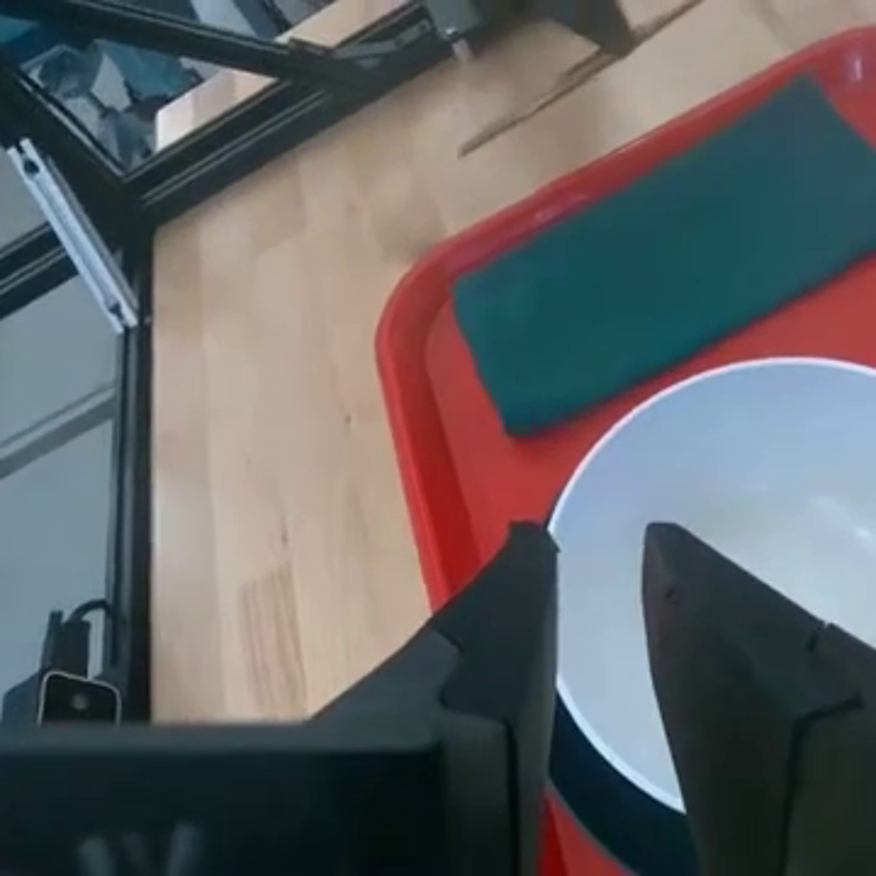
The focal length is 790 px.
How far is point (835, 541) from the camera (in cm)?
28.3
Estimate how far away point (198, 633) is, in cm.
41.8
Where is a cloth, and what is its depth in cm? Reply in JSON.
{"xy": [743, 222], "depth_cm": 41.0}
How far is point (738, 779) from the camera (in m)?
0.077
